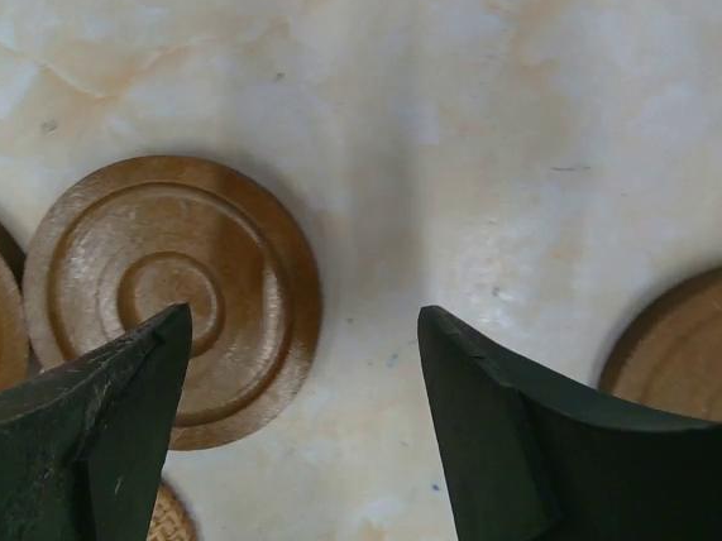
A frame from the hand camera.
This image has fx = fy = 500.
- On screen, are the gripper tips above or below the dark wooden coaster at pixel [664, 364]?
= Above.
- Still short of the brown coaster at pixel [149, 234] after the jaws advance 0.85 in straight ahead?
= Yes.
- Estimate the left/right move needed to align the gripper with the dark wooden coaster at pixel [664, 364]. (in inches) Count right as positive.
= 5
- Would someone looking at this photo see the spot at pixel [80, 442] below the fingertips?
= Yes.
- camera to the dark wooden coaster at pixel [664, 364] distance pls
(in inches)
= 7
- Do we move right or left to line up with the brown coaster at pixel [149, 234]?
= left
